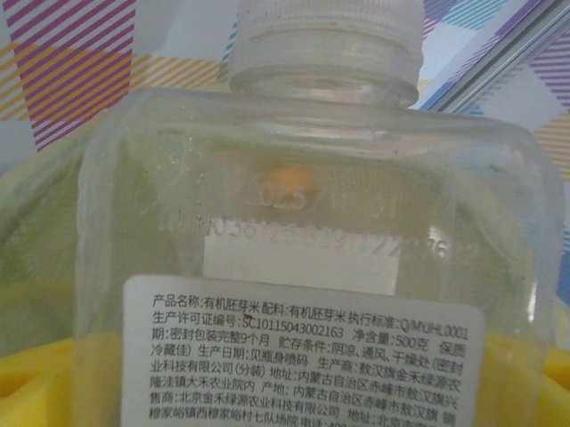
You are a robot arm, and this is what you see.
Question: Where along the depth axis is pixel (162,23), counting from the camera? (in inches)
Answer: Pixel (162,23) sits about 11.7 inches away.

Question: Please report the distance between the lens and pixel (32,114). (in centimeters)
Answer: Roughly 32.8 centimeters from the viewpoint.

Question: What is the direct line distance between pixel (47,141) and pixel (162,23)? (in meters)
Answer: ~0.181 meters

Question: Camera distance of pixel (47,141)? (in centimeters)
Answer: 36.4 centimeters from the camera.

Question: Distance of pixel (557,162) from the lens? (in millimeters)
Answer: The depth is 501 millimeters.

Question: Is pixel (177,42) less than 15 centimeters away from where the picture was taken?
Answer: no

